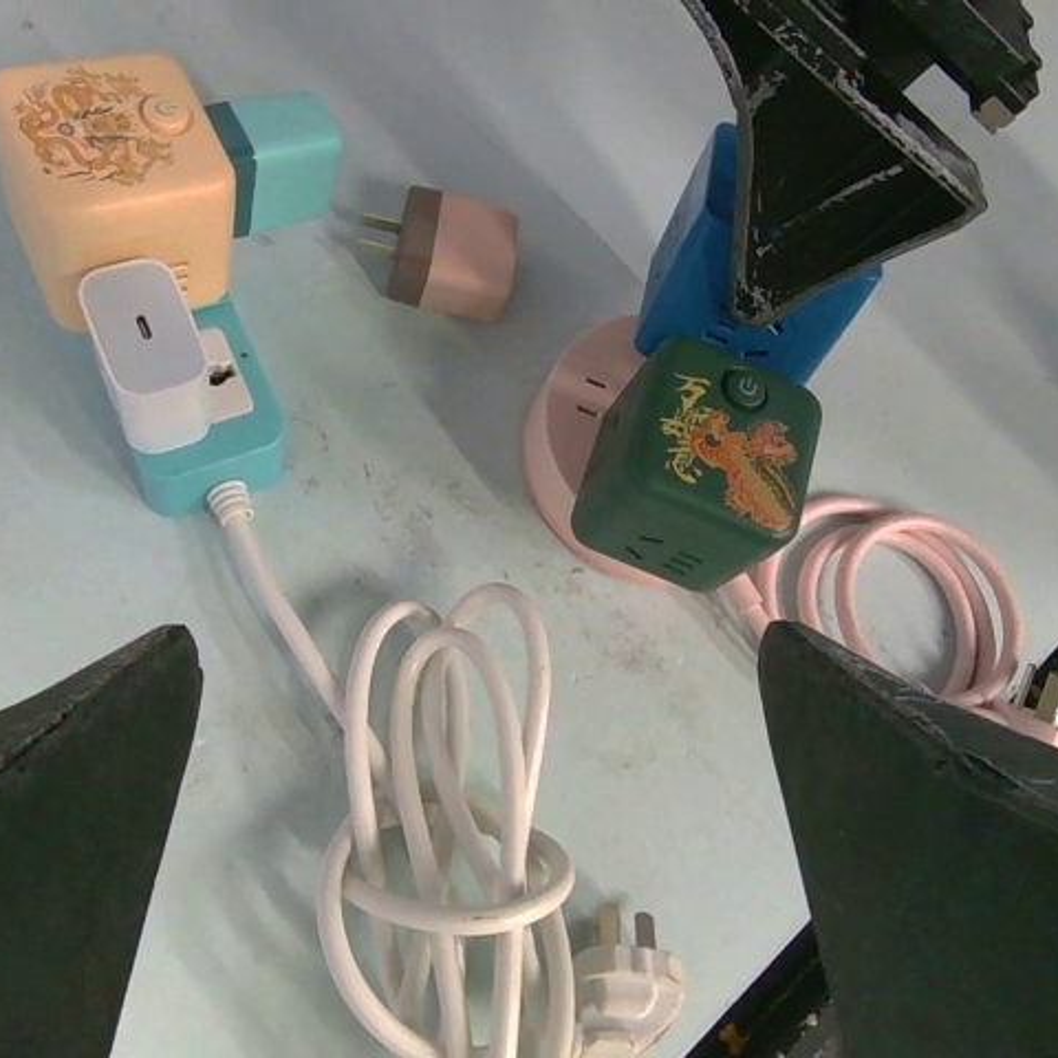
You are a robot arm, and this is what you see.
Input: If a hand at the photo's centre reaches for the blue cube socket at pixel column 691, row 265, does it go left or right?
Output: right
Input: Would a block dropped immediately to the image-left of the blue cube socket at pixel column 691, row 265 crowd the space between the blue cube socket at pixel column 691, row 265 and the white plug at pixel column 153, row 358?
Output: yes
Input: In a list sorted by increasing x-coordinate, would an object exactly at the image centre come before or after the white plug at pixel column 153, row 358?
Output: after
